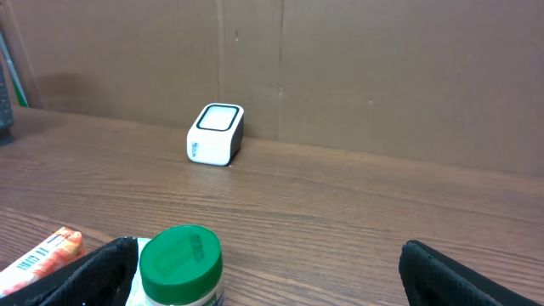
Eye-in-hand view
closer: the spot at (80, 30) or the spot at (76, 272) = spot at (76, 272)
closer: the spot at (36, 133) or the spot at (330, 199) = spot at (330, 199)
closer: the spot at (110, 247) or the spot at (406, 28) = spot at (110, 247)
